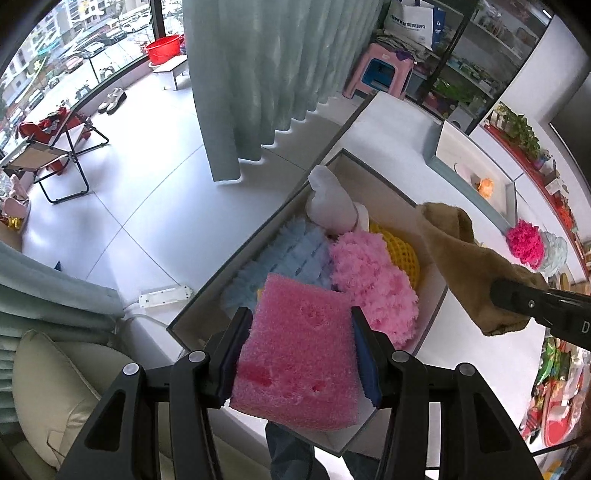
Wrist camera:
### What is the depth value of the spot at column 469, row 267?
4.6 in

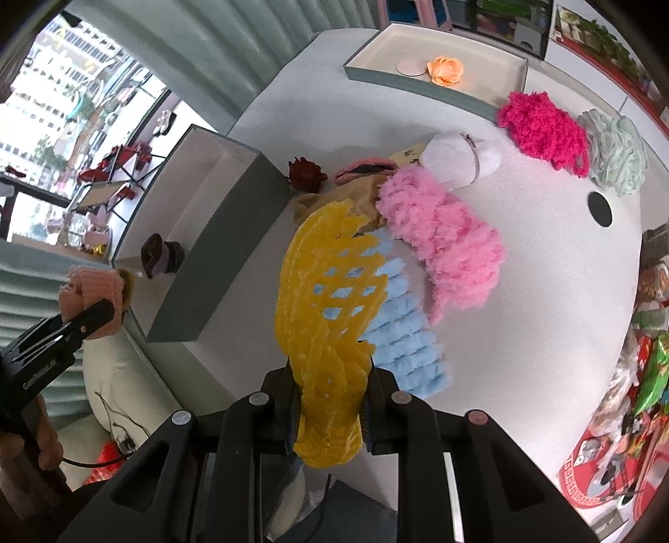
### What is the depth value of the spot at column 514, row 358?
8.7 in

